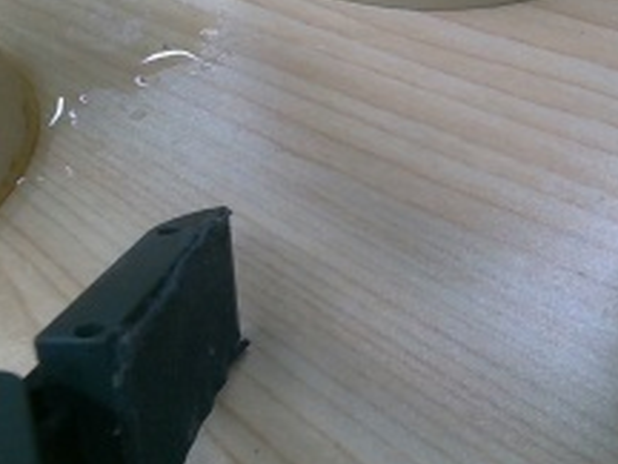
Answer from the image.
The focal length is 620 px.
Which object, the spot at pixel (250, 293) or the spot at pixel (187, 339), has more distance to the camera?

Looks like the spot at pixel (250, 293).

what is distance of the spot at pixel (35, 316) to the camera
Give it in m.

0.114m, roughly.

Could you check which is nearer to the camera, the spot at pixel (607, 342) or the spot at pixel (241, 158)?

I'd say the spot at pixel (607, 342).

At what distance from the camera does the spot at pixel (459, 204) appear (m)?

0.113m from the camera.

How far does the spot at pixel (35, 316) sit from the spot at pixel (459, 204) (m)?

Estimated: 0.076m.

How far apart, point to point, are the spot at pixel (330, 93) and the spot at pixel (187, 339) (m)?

Approximately 0.069m.

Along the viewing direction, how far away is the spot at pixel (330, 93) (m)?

It's roughly 0.128m from the lens.

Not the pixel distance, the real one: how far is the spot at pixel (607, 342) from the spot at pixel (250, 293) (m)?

About 0.061m.

